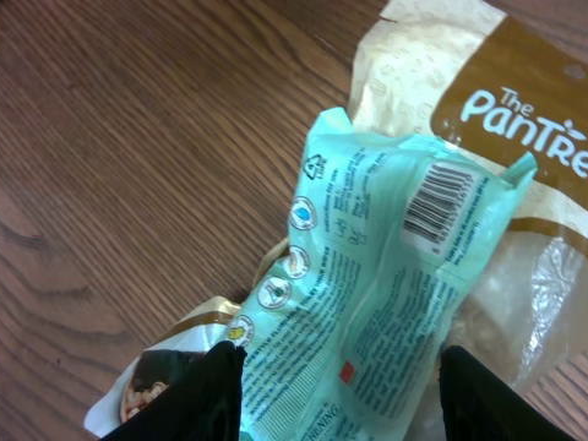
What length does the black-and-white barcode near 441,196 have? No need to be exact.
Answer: 0.03 meters
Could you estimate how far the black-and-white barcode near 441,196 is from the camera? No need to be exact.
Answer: 0.12 meters
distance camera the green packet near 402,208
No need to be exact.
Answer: 0.12 meters
